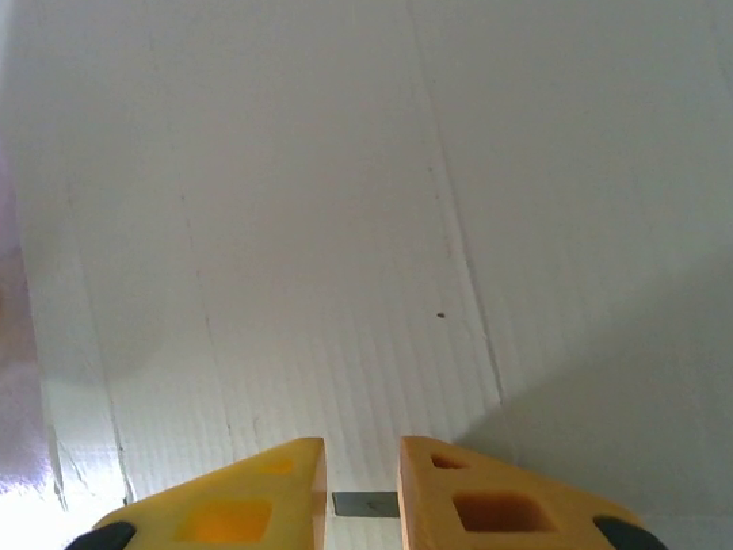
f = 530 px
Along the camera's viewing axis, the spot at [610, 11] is 84 mm out.
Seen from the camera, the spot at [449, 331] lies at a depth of 100 mm.
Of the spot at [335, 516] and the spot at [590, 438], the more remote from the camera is the spot at [335, 516].
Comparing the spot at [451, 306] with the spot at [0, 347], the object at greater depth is the spot at [0, 347].
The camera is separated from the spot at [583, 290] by 89 mm.
